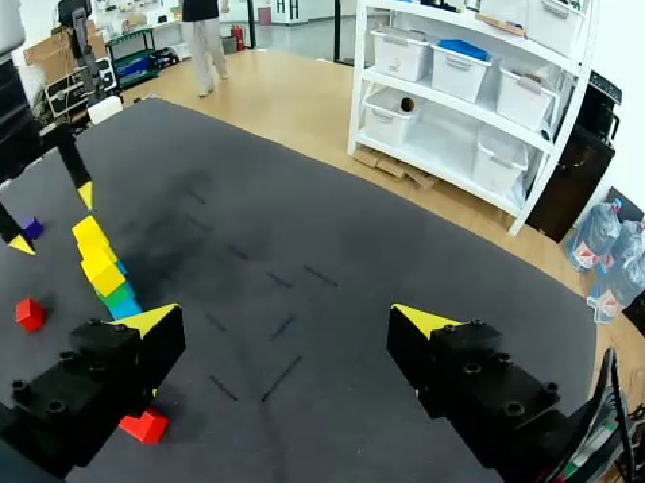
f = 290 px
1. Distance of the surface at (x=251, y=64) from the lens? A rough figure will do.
Roughly 289 cm
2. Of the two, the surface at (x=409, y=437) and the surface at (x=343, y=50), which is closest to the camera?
The surface at (x=409, y=437)
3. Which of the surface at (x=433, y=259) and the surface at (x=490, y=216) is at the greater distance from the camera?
The surface at (x=490, y=216)
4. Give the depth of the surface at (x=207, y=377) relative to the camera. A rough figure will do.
Roughly 24 cm
